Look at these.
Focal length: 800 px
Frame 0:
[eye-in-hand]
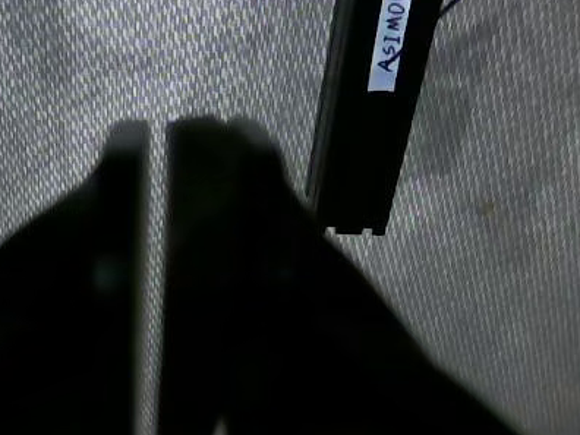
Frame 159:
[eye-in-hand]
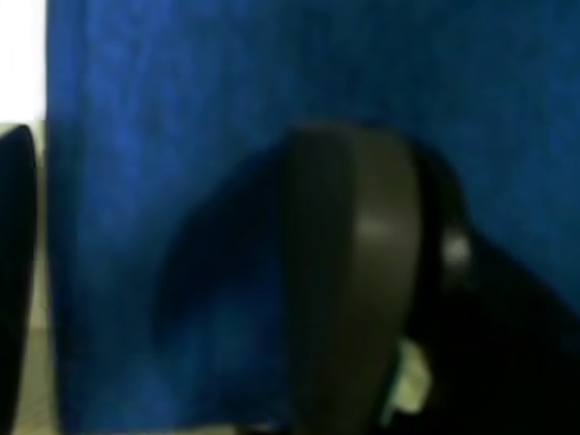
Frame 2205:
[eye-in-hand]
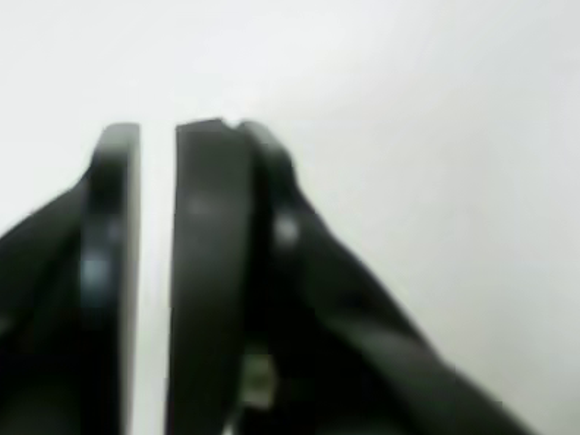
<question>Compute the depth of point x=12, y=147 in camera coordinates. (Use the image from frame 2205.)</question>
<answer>18.2 cm</answer>
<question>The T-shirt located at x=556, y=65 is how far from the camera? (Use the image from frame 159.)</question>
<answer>13.3 cm</answer>
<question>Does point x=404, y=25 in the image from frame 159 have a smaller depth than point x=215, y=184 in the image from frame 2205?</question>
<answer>no</answer>
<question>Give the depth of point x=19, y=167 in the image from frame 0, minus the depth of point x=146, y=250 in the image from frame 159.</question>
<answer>52.4 cm</answer>
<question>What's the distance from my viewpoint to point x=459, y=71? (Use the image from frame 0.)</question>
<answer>60.4 cm</answer>
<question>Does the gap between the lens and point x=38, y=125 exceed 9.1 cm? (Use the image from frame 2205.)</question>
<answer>yes</answer>
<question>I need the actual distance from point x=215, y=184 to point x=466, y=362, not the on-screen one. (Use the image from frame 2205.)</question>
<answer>10.5 cm</answer>
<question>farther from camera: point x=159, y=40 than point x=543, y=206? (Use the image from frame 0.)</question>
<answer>no</answer>
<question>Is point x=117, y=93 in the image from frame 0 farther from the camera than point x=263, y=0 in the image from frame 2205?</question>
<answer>yes</answer>
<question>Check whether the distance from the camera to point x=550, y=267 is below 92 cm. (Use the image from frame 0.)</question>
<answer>yes</answer>
